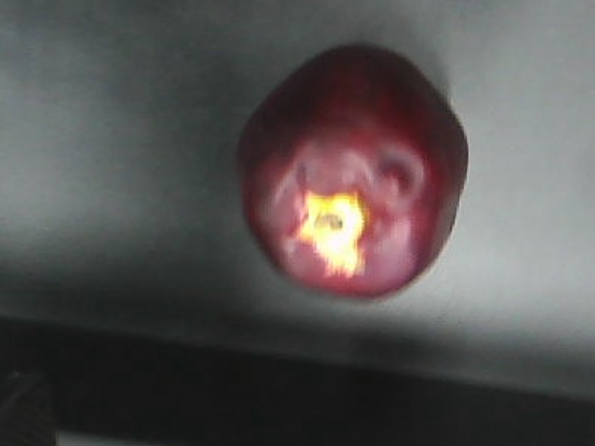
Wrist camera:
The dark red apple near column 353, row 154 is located 0.101 m from the end effector's fingertips.
